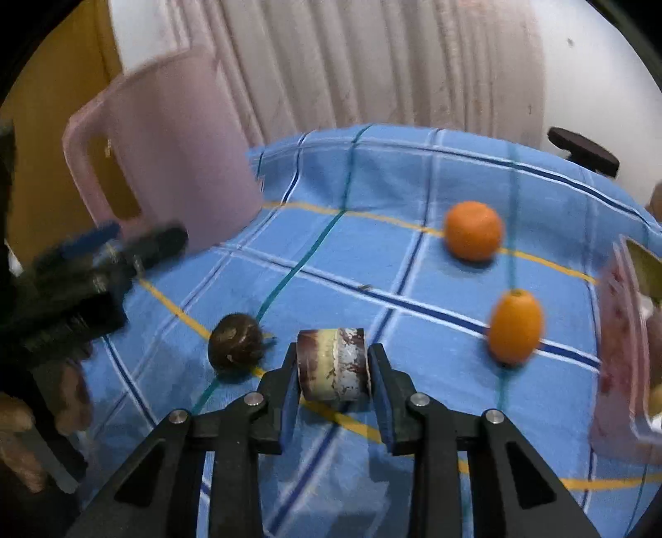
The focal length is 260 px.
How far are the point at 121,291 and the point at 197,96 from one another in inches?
7.99

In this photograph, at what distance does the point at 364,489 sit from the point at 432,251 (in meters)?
0.161

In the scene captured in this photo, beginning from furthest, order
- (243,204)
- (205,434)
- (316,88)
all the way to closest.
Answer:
(316,88)
(243,204)
(205,434)

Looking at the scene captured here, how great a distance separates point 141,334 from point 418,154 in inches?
11.72

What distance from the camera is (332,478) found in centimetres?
9.4

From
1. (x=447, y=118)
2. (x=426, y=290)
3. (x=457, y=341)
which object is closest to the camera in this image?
(x=457, y=341)

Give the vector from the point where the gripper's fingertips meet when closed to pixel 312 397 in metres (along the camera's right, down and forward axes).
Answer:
(-0.010, 0.012, -0.028)

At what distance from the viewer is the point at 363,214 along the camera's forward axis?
22.2 centimetres

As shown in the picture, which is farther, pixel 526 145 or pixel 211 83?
pixel 526 145

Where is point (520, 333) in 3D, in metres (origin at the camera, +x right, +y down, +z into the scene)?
(0.090, 0.023, 0.097)

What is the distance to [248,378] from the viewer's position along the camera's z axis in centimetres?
13.7

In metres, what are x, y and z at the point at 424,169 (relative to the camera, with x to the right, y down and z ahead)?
(0.080, -0.102, 0.198)

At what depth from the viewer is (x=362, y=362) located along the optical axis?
97 mm

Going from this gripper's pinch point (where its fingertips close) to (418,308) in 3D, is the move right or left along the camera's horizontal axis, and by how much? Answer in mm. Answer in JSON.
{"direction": "right", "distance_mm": 51}

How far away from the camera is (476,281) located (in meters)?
0.154

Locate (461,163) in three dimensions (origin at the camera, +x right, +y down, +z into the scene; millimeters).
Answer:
(111, -105, 181)

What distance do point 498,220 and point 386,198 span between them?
10.3 cm

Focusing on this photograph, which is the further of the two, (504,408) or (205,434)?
(504,408)

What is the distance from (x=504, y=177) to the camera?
0.536ft

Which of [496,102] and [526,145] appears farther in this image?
[526,145]

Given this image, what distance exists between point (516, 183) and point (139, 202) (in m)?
0.363

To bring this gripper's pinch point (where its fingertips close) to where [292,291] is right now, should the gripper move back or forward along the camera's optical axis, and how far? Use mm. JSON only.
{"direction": "forward", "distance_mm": 48}

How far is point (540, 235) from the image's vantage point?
15.3 cm

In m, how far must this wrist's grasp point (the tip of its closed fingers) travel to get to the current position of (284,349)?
0.035

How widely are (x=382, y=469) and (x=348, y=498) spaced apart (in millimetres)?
21

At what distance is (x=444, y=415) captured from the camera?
6.7cm

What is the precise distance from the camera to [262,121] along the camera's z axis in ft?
2.307
